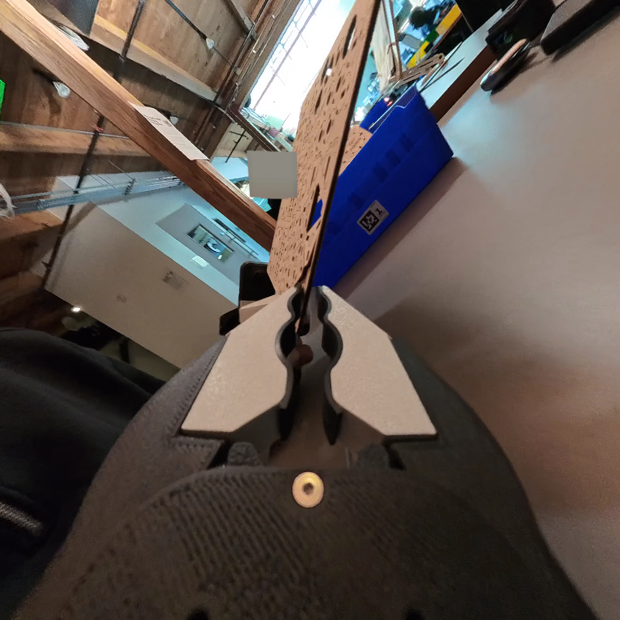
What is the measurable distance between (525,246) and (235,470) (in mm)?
203

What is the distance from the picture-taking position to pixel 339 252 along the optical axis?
393 millimetres

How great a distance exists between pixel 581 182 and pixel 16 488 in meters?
0.44

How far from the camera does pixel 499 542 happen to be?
43 millimetres

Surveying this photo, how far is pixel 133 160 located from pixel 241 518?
6114mm

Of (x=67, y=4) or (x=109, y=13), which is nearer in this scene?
(x=67, y=4)

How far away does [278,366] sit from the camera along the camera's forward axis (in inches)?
3.23

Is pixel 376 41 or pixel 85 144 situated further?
pixel 85 144

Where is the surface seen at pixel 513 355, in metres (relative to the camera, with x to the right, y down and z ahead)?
(0.101, 0.023, 0.129)

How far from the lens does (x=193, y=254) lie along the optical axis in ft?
14.54

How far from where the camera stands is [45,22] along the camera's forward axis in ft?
4.84

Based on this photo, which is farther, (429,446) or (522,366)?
(522,366)

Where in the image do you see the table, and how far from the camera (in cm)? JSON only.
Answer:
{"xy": [503, 268], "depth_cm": 16.8}

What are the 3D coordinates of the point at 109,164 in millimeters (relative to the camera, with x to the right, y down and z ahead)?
(-3198, -2327, 4152)

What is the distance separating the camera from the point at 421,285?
22.7 cm

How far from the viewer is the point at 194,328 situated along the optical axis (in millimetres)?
4515

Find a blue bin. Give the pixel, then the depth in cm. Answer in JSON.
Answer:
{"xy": [386, 188], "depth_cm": 36.2}

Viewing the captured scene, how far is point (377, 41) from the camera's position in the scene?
973 millimetres

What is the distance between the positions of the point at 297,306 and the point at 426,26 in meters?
5.14
